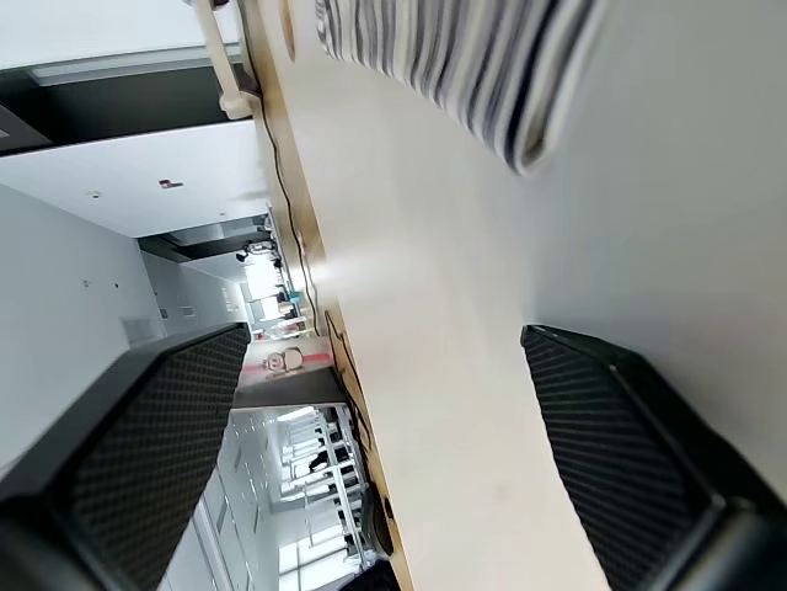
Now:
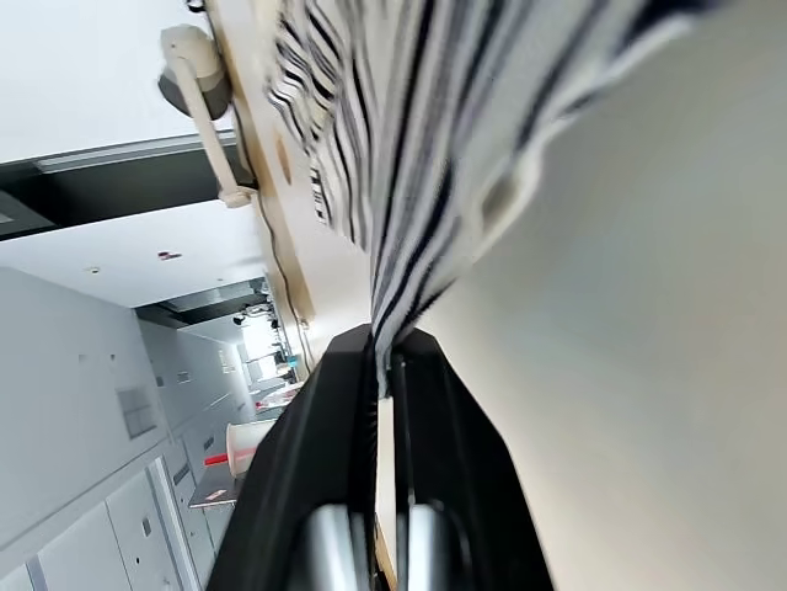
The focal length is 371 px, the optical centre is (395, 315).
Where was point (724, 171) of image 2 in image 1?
out of view
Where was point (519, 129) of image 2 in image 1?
out of view
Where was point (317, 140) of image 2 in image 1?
out of view
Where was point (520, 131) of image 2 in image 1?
out of view
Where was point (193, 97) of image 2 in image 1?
out of view
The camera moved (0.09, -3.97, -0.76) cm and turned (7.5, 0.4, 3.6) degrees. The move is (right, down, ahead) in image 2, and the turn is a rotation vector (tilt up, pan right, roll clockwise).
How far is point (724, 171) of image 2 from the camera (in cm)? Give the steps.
In image 1: out of view, so can't triangulate
Estimated depth ≈ 5.7 cm
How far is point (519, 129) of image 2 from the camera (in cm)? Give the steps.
In image 1: out of view, so can't triangulate
Estimated depth ≈ 7.0 cm
